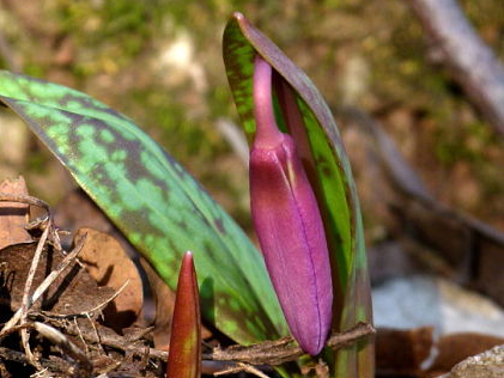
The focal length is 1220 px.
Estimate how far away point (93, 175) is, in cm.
19.6
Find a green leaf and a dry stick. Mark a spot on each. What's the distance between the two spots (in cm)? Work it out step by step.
Green leaf: pixel (146, 200), depth ~ 20.1 cm
Dry stick: pixel (236, 353), depth ~ 19.5 cm
Gap across the image ~ 2.9 cm
Depth gap = 20.1 - 19.5 = 0.6 cm
Straight-line distance = sqrt(gap across the image**2 + depth gap**2) = sqrt(2.9**2 + 0.6**2) = 3.0 cm
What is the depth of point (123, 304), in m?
0.206
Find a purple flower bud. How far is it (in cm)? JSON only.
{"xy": [287, 223], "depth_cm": 18.8}
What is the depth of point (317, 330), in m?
0.193
